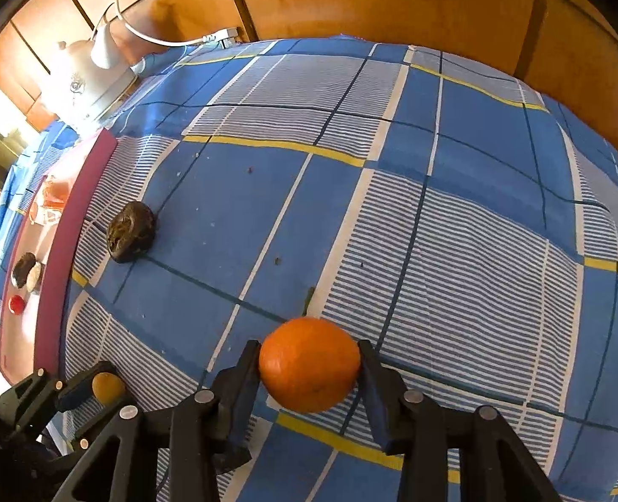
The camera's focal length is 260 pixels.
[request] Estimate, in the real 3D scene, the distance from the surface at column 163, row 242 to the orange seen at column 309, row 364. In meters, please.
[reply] A string stretched from the surface at column 163, row 242 to the orange seen at column 309, row 364 would measure 0.135 m.
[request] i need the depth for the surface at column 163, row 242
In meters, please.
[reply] Looking through the camera, the surface at column 163, row 242 is about 0.163 m away.
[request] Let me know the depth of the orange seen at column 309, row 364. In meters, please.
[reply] The orange seen at column 309, row 364 has a depth from the camera of 0.088 m.
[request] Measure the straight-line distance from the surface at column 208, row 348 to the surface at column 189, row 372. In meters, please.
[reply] The real-world distance between the surface at column 208, row 348 and the surface at column 189, row 372 is approximately 0.019 m.
